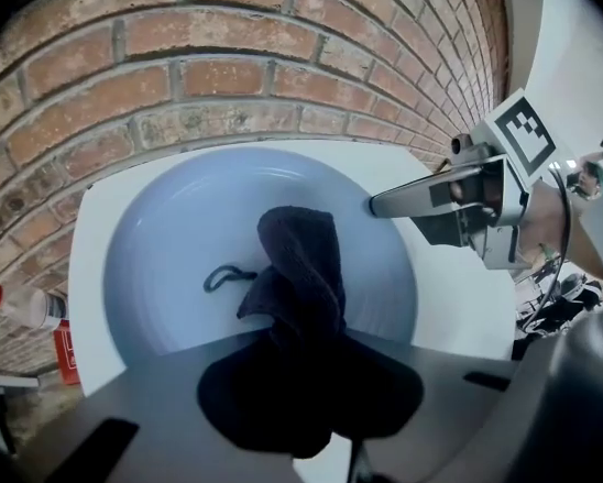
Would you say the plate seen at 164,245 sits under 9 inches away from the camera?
yep

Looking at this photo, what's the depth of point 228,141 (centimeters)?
22.6 centimeters

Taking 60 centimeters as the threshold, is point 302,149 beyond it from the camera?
nope

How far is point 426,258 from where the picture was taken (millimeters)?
208 millimeters

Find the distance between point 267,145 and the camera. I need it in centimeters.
25.3 centimeters

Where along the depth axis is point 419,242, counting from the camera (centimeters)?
22.2 centimeters

